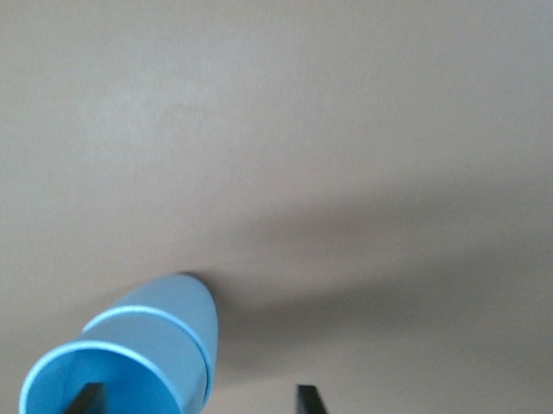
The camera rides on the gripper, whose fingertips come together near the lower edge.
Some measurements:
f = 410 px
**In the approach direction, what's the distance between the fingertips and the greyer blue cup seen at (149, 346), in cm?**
1.2 cm

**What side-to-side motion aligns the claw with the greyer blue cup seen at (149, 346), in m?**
0.024 m left

